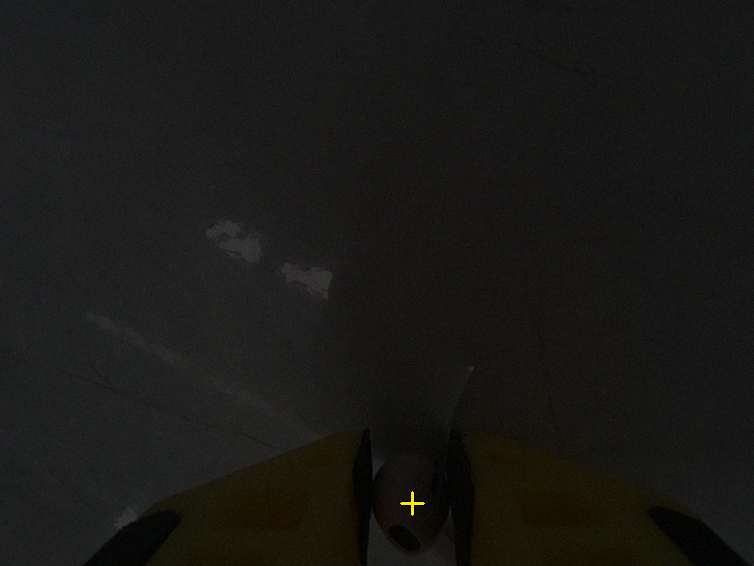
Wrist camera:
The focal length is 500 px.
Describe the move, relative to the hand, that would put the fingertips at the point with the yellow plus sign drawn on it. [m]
0.000 m to the right, 0.000 m down and 0.010 m back
